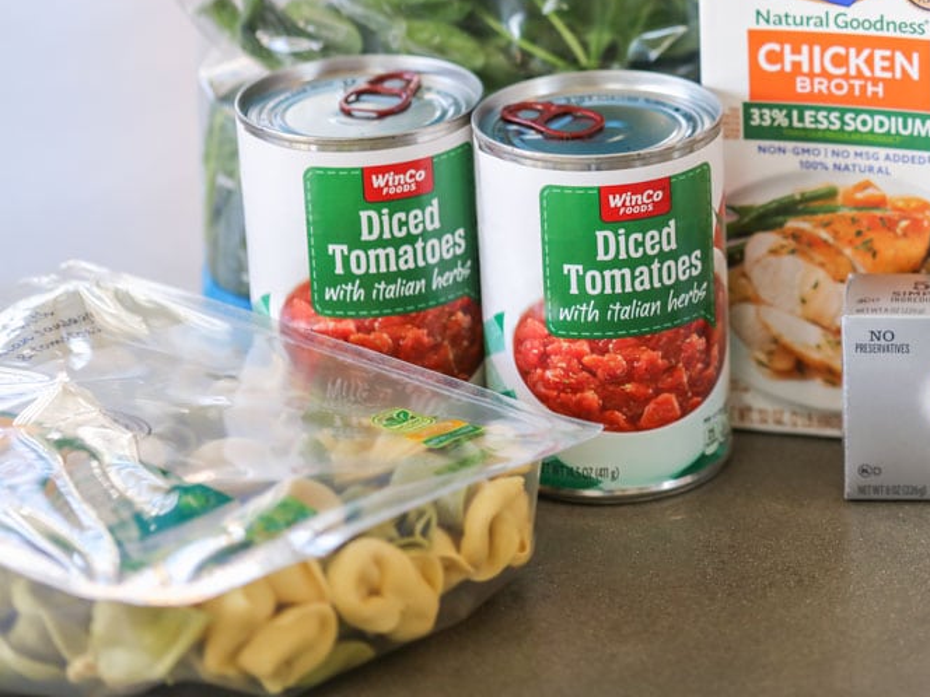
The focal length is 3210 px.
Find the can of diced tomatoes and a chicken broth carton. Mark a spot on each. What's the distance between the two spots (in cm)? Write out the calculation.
Can of diced tomatoes: pixel (607, 273), depth ≈ 88.9 cm
Chicken broth carton: pixel (867, 46), depth ≈ 91.5 cm
Difference in the image plane ≈ 9.6 cm
Depth difference = 91.5 − 88.9 = 2.6 cm
Straight-line distance = √(difference in the image plane² + depth difference²) = √(9.6² + 2.6²) = 9.9 cm
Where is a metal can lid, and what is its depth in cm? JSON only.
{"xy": [359, 101], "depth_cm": 93.8}
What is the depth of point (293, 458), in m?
0.845
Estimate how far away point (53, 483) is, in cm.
83.3
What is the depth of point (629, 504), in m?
0.917
